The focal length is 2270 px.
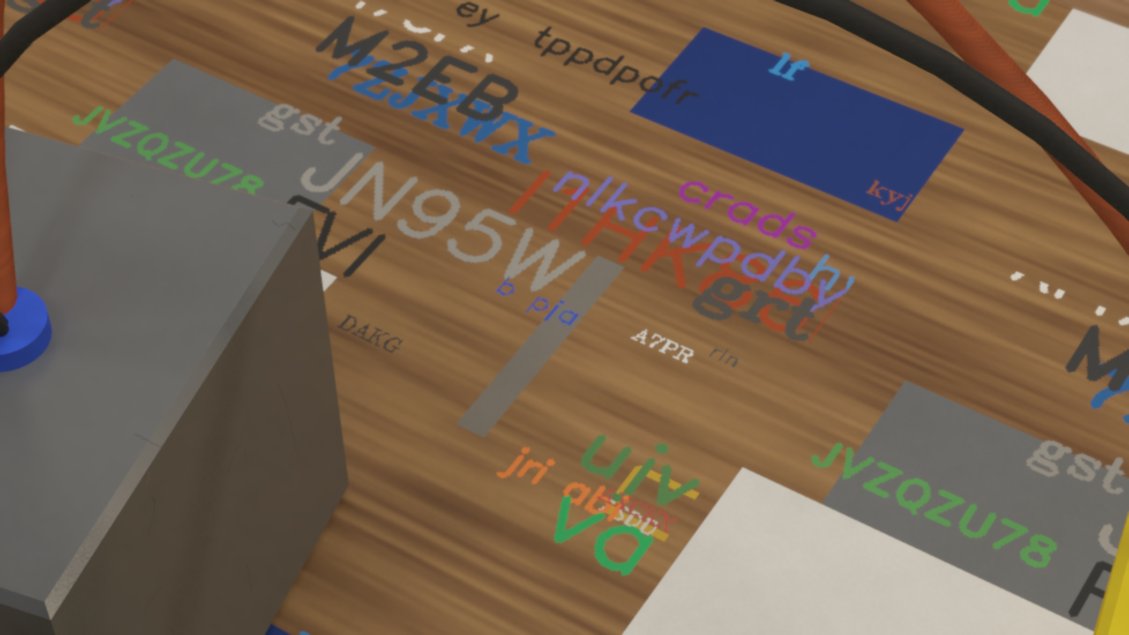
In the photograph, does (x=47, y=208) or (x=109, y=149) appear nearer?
(x=47, y=208)

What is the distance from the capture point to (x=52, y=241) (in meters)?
0.465

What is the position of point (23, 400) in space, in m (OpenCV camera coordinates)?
(-0.104, 0.016, 0.436)

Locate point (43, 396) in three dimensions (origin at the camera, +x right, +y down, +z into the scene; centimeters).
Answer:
(-10.0, 1.5, 43.7)

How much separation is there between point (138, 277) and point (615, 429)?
14.3 cm

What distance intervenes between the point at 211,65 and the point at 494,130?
0.086 meters

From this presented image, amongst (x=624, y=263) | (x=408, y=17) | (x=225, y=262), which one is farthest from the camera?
(x=408, y=17)

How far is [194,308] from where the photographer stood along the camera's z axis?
0.452 metres

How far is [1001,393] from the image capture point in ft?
1.842

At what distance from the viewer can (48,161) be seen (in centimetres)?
48.0

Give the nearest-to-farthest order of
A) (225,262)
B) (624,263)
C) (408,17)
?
(225,262)
(624,263)
(408,17)

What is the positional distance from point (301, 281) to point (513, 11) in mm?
204

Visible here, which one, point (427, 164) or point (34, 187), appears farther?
point (427, 164)

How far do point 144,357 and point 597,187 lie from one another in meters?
0.196

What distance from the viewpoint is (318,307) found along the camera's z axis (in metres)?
0.491

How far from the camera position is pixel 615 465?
0.548m

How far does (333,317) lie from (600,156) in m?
0.090

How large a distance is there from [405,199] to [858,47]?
0.140 m

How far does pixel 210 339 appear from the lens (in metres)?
0.446

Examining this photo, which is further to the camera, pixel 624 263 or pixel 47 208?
pixel 624 263

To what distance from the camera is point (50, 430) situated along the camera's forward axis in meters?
0.431

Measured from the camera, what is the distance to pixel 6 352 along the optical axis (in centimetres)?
43.8

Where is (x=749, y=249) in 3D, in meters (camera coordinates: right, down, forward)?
(0.048, -0.018, 0.595)
